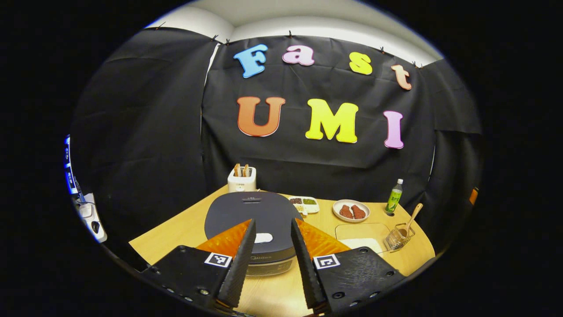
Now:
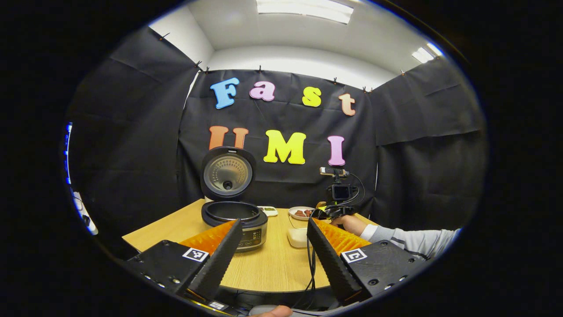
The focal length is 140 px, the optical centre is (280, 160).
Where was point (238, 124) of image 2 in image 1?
[271, 93]
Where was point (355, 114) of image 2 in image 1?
[411, 89]
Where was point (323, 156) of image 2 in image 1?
[378, 135]
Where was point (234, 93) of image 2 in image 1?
[263, 60]
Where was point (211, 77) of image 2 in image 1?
[233, 47]
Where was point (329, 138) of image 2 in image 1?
[385, 113]
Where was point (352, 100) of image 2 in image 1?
[405, 73]
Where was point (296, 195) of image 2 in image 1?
[343, 182]
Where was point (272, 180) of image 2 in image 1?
[315, 162]
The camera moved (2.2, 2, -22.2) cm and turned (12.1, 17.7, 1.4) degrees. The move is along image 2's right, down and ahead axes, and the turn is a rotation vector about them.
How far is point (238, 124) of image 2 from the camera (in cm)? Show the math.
Same point in image 1: (271, 93)
Lens distortion: too large to triangulate
Estimated depth: about 109.3 cm
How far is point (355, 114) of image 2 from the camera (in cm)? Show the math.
Same point in image 1: (411, 89)
Lens distortion: too large to triangulate
Estimated depth: about 122.2 cm
